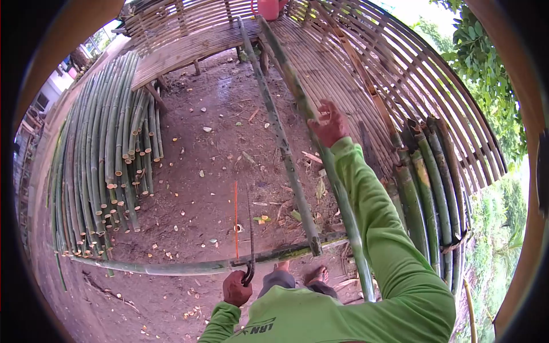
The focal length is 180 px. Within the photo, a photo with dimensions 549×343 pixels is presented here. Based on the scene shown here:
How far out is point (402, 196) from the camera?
0.64 meters

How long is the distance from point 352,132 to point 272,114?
431mm

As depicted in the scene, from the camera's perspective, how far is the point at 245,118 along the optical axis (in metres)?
1.52

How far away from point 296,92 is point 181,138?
1.24 metres

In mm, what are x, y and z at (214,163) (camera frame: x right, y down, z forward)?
(-529, -71, 1371)

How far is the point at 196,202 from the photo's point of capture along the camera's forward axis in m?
1.26

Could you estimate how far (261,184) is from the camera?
134.2 cm

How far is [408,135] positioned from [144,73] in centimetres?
194.1

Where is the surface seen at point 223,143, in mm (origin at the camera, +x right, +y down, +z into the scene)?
(-477, -243, 1441)

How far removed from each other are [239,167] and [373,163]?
3.217ft

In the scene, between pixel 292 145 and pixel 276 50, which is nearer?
pixel 276 50

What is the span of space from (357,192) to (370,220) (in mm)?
68

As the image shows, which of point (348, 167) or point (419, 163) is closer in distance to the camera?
point (348, 167)

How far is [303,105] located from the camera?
656mm

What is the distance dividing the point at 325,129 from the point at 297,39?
121.9cm

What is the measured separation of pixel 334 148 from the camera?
1.262 ft

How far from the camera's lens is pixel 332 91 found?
0.96 meters

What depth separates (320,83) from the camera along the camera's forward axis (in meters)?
0.98

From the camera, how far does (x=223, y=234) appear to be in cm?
119.8

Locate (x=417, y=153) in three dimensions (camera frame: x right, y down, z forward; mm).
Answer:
(547, -75, 541)

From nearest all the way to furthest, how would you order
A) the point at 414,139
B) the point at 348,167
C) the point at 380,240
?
1. the point at 380,240
2. the point at 348,167
3. the point at 414,139

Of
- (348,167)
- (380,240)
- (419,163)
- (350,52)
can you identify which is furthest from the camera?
(350,52)

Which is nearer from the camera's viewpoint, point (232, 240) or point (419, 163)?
point (419, 163)
